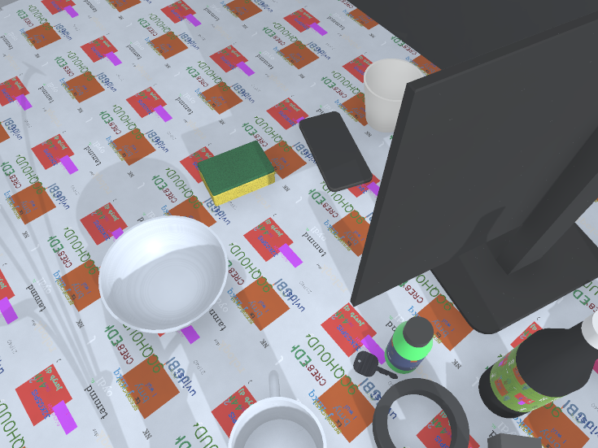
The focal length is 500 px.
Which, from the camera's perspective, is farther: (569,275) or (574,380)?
(569,275)

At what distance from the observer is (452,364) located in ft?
1.989

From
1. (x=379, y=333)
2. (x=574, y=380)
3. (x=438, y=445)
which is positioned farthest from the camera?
(x=379, y=333)

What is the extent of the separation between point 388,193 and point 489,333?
0.357 meters

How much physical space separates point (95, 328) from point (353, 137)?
46.2cm

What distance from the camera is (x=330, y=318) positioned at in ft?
2.081

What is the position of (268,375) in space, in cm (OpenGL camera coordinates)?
(-3.7, -18.1, -59.7)

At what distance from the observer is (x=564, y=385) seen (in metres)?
0.451

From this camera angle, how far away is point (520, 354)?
0.486 meters

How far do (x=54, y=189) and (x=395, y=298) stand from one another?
1.679ft

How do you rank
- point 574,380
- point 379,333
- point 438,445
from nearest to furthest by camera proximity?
point 574,380 < point 438,445 < point 379,333

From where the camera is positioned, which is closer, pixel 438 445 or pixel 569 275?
pixel 438 445

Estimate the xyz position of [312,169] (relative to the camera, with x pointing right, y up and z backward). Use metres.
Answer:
(0.020, 0.082, -0.754)

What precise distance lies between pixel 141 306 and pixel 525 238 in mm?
477

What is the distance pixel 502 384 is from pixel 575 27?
0.371m

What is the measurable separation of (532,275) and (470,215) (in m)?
0.241

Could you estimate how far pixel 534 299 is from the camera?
640 mm

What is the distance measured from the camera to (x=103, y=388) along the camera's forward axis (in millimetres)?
587

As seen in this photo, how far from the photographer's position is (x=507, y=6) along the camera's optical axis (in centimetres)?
86.4

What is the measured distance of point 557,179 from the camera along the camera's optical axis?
1.687 ft

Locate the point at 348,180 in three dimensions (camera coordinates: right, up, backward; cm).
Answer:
(7.3, 6.3, -73.3)

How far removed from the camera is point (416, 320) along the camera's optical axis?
0.532 meters
